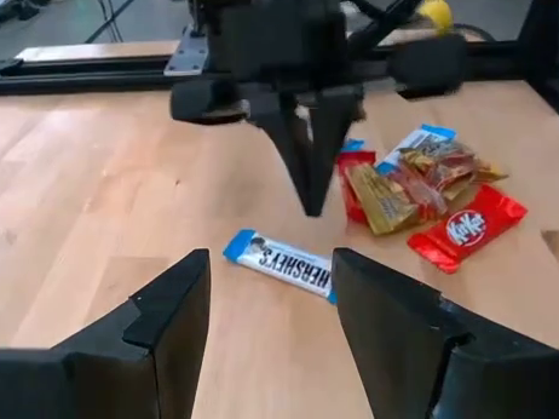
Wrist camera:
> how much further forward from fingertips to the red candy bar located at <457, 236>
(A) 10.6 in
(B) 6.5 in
(B) 6.5 in
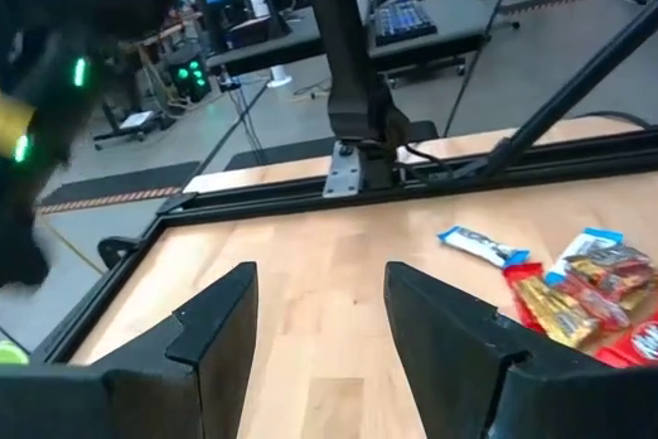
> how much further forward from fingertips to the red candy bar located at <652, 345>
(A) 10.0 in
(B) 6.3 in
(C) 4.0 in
(B) 6.3 in
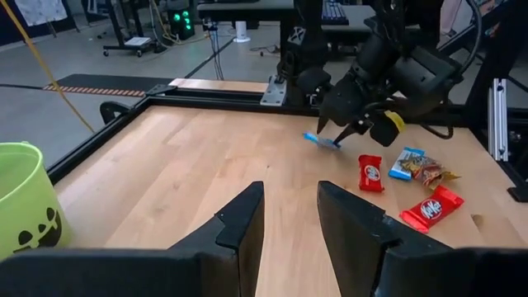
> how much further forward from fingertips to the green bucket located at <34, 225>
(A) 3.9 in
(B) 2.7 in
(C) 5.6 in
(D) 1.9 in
(C) 5.6 in
